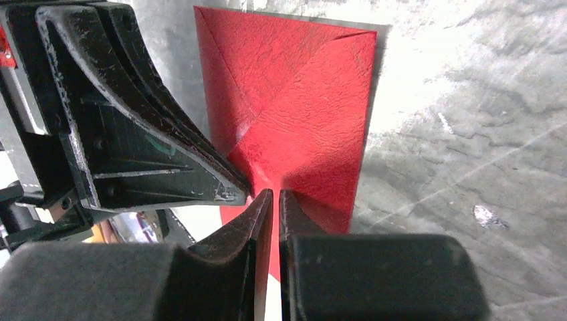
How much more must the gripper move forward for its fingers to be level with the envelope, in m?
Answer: 0.023 m
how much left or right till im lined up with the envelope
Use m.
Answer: 0.005 m to the right
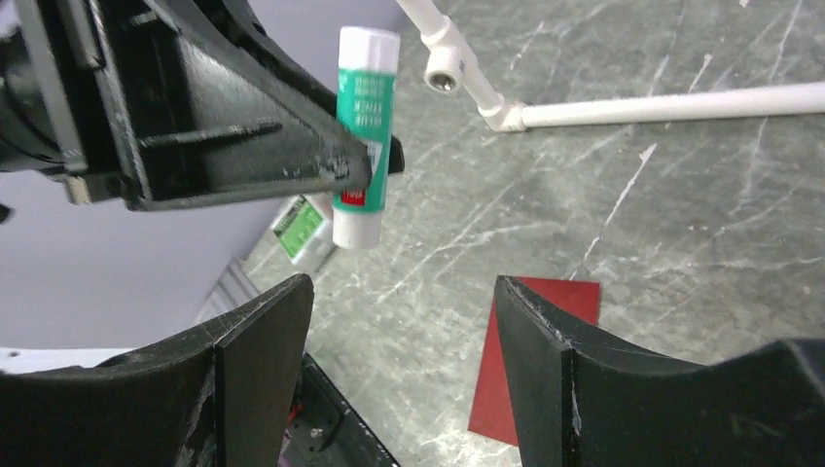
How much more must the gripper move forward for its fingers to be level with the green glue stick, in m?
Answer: 0.045 m
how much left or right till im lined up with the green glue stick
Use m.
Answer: 0.009 m to the left
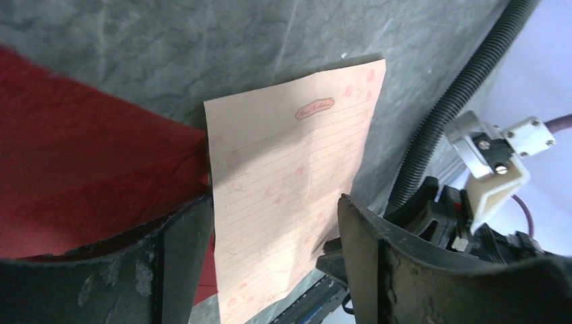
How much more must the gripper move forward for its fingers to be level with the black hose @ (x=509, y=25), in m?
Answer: 0.214 m
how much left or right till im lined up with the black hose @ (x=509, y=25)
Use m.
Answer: 0.231 m to the right
